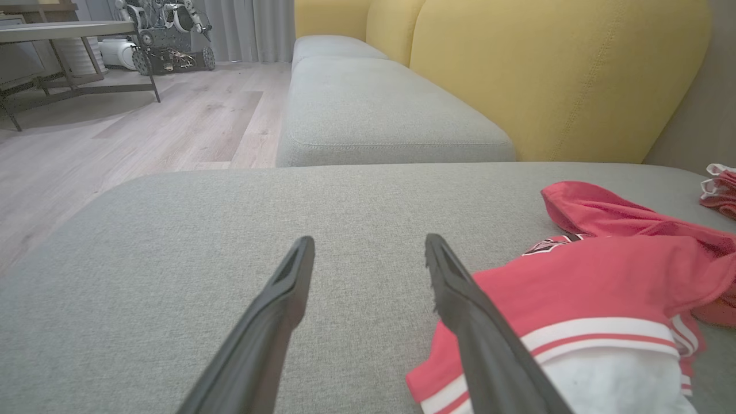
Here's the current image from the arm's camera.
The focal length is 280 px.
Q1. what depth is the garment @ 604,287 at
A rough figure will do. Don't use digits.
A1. Seven inches.

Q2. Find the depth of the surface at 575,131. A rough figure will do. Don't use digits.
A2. Twenty-four inches.

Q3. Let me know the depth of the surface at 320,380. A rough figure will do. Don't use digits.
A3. Seven inches.

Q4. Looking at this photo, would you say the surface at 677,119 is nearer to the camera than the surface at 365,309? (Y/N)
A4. N.

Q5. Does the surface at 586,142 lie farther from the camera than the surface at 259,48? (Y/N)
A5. N.

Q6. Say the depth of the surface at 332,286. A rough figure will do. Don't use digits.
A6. Nine inches.

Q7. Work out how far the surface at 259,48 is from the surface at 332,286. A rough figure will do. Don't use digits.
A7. One hundred fifty inches.

